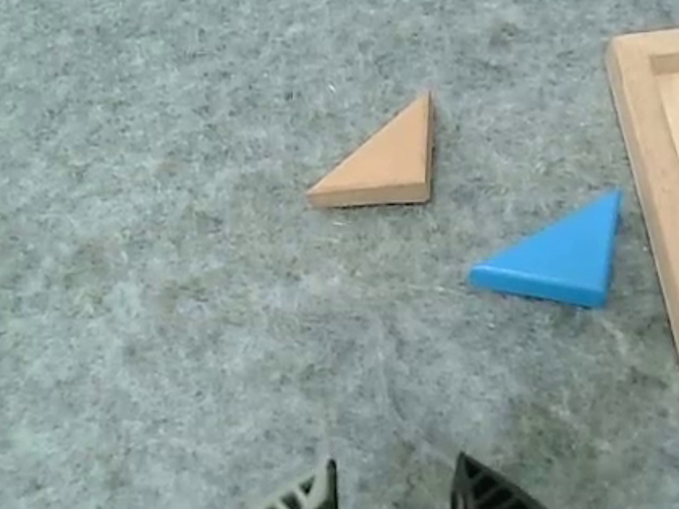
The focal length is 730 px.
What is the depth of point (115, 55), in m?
0.248
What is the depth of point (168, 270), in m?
0.207
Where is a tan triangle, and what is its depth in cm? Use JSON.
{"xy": [390, 167], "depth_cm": 20.3}
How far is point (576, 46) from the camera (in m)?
0.232
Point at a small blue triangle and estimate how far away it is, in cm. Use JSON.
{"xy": [563, 264], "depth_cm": 18.6}
